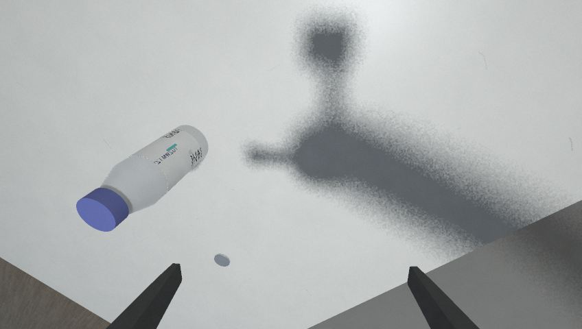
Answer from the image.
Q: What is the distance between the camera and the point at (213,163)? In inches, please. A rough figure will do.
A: Approx. 12 in.
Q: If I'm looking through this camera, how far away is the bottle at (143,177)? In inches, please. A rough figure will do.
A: Approx. 8 in.
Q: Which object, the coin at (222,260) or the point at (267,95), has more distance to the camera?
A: The coin at (222,260).
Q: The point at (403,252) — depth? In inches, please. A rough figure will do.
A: Approx. 12 in.
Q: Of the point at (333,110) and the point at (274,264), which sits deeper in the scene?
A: The point at (274,264).
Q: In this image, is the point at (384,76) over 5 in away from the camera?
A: Yes.
